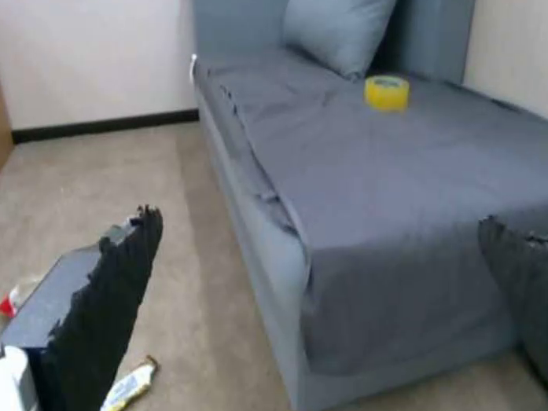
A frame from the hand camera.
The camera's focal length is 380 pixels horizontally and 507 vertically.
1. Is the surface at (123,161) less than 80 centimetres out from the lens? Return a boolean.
false
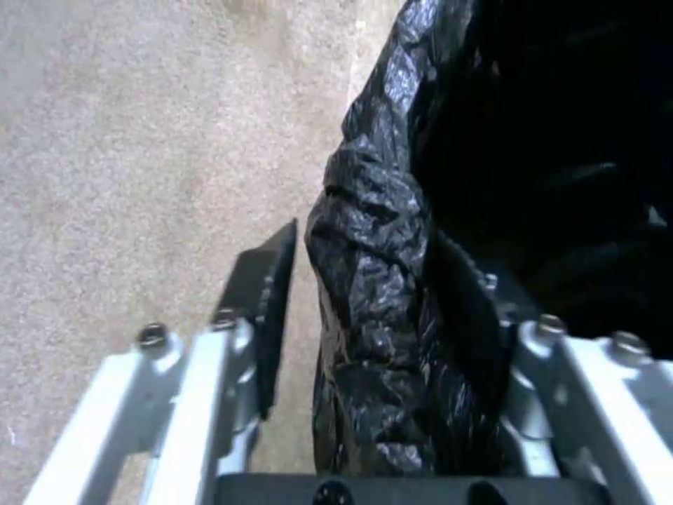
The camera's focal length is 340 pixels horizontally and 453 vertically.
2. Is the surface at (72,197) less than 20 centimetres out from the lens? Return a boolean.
false
